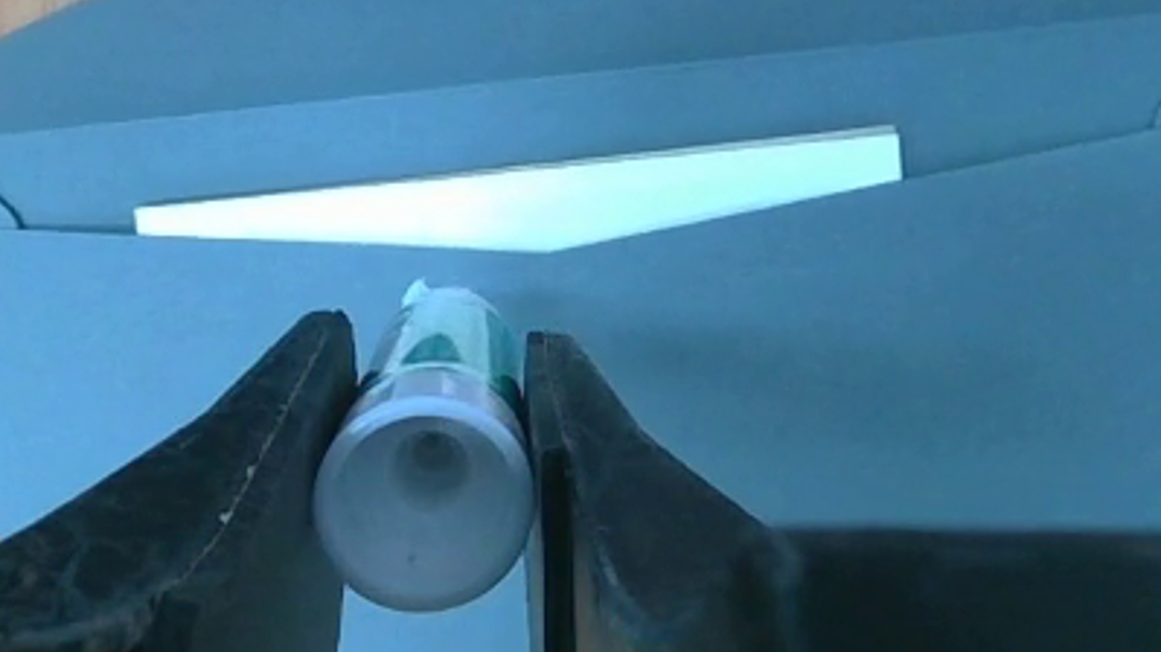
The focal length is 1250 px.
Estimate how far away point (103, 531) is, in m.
0.087
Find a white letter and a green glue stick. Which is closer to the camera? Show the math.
White letter: pixel (519, 202), depth ≈ 21.2 cm
Green glue stick: pixel (423, 481), depth ≈ 11.2 cm
Compare the depths: 11.2 < 21.2
Answer: green glue stick
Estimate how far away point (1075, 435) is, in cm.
19.7
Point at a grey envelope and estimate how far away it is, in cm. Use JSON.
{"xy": [897, 353], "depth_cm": 20.1}
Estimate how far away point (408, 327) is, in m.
0.145
